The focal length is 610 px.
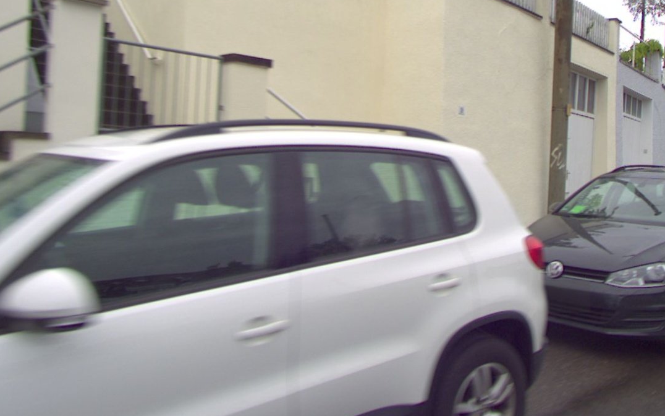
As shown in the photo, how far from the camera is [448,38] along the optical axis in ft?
28.2

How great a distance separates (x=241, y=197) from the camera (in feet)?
7.51

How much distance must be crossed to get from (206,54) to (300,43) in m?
1.47

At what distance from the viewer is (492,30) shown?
940cm

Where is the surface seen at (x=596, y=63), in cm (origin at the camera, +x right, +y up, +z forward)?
(558, 291, 1241)

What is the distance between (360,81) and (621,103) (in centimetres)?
754

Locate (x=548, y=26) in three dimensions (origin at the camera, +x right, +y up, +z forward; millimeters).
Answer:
(3942, 3159, 10745)

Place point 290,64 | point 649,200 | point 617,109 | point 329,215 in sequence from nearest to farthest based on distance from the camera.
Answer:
point 329,215 → point 649,200 → point 290,64 → point 617,109

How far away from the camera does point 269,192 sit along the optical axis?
2.46m

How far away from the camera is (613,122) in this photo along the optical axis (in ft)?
43.4

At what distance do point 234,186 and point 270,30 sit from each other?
633cm

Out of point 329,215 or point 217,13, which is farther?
point 217,13

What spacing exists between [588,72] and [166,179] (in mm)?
12447

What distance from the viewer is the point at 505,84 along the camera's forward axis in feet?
31.9

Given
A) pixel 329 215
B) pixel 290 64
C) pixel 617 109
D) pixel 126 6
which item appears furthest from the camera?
pixel 617 109

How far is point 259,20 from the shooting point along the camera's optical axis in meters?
8.17

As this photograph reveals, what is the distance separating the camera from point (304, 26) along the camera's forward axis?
8599 millimetres

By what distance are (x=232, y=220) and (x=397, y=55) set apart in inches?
251

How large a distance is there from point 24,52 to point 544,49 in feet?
27.1

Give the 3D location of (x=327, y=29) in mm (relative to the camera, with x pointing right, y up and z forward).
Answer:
(-76, 2517, 8865)

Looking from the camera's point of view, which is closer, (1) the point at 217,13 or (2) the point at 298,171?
(2) the point at 298,171

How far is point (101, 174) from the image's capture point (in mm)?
1966
